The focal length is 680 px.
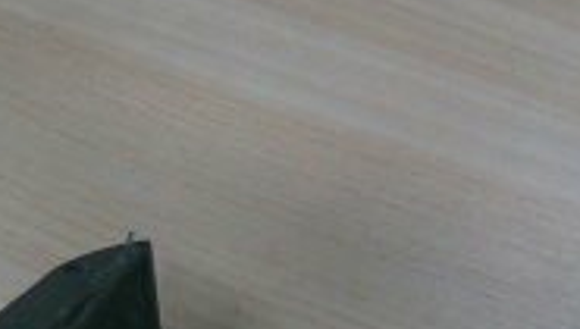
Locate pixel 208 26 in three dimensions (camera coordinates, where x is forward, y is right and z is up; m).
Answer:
(0.139, -0.015, 0.026)

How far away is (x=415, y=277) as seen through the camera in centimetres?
10.4

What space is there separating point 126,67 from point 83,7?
20 millimetres

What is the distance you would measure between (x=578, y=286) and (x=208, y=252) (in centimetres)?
5.9

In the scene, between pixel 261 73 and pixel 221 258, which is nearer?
pixel 221 258

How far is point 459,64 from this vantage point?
0.126 metres

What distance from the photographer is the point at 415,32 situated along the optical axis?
0.431 feet

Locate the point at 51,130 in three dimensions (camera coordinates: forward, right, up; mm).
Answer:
(130, -42, 6)

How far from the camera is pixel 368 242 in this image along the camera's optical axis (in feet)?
0.355

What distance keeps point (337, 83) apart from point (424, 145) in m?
0.021

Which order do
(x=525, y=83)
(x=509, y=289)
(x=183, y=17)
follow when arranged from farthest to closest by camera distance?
(x=183, y=17), (x=525, y=83), (x=509, y=289)

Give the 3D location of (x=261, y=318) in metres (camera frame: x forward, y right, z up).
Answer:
(0.104, -0.004, -0.023)

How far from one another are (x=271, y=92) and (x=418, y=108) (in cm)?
2.7

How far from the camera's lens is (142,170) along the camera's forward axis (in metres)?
0.122

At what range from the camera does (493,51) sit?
12.6 cm

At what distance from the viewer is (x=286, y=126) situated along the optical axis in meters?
0.123

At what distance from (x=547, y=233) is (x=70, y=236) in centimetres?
7.8

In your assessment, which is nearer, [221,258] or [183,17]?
[221,258]

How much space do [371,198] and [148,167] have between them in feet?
0.128

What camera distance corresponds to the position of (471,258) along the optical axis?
10.4 cm

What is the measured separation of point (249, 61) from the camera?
0.436ft

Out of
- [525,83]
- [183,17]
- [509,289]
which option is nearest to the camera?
[509,289]
